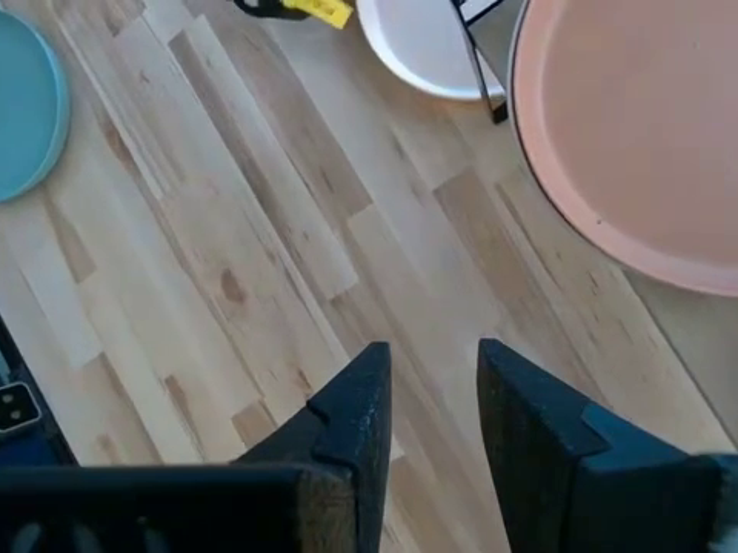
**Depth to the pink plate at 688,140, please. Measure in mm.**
The camera sees the pink plate at 688,140 at a depth of 219 millimetres.

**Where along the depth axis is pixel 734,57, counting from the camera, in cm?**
The estimated depth of pixel 734,57 from the camera is 21 centimetres.

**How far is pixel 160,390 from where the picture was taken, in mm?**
The z-distance from the camera to pixel 160,390 is 486 millimetres.

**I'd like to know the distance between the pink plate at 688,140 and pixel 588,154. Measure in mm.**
A string stretched from the pink plate at 688,140 to pixel 588,154 would measure 43 millimetres.

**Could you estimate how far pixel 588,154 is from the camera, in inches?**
In camera coordinates, pixel 588,154 has a depth of 9 inches.

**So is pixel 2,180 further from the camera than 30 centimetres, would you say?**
yep

